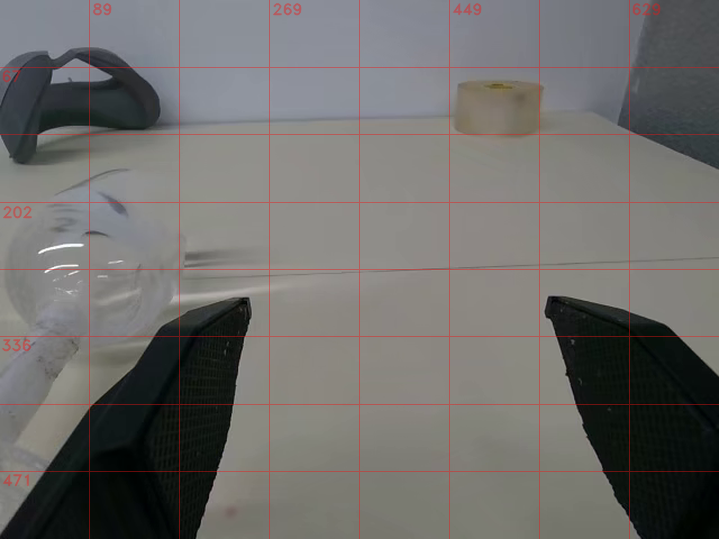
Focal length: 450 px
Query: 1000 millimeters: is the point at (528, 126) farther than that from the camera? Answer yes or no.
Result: No
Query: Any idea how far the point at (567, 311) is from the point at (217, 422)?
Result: 74 millimeters
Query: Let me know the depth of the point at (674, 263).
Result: 286 millimeters
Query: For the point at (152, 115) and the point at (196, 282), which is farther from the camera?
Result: The point at (152, 115)
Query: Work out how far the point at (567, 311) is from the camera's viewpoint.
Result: 95 millimeters
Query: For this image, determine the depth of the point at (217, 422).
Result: 82 millimeters
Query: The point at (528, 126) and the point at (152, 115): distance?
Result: 478 millimeters
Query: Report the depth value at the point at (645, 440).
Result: 70 millimeters
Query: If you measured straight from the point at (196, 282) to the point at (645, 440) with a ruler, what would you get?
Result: 246 millimeters
